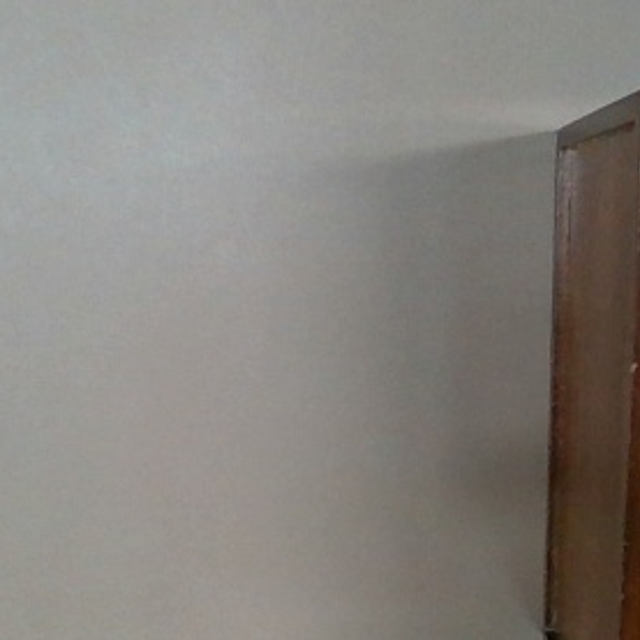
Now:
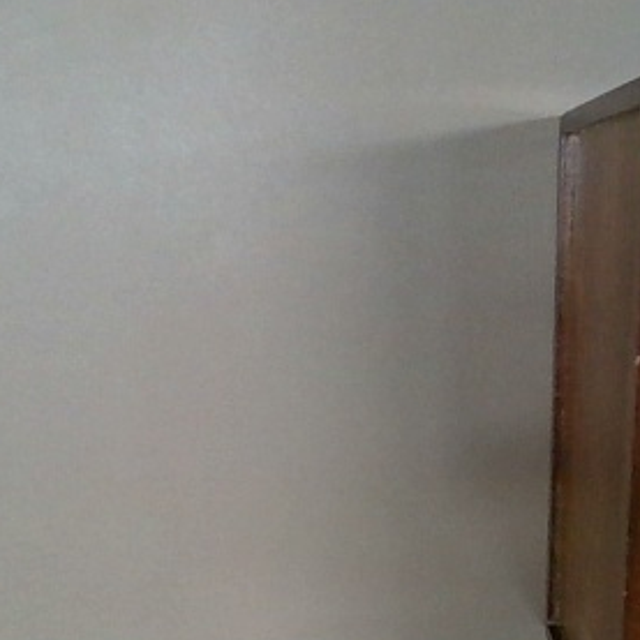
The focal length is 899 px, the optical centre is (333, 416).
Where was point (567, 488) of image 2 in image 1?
[564, 496]
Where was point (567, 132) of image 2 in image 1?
[564, 146]
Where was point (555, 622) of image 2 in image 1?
[553, 629]
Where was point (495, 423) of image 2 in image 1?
[493, 432]
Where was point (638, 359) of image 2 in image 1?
[634, 367]
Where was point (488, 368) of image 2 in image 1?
[486, 377]
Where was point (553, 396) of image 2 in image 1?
[550, 405]
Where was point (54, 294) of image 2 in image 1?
[58, 303]
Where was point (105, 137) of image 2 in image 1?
[110, 149]
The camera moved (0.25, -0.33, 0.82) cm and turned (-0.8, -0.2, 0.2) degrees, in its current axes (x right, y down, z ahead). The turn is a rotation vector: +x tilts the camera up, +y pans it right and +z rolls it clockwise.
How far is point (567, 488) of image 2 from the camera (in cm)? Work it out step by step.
Same point in image 1: (564, 496)
Lens distortion: small
Without the rotation = (564, 496) rotated by (0.8, 0.2, -0.2) degrees = (567, 483)
Shift in y = 483 - 488 = -5 px, too small to triangulate
Depth ≈ 55.2 cm
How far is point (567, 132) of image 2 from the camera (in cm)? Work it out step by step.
Same point in image 1: (564, 146)
Lens distortion: small
Without the rotation = (564, 146) rotated by (0.8, 0.2, -0.2) degrees = (567, 131)
Shift in y = 131 - 132 = -1 px, too small to triangulate
Depth ≈ 53.6 cm
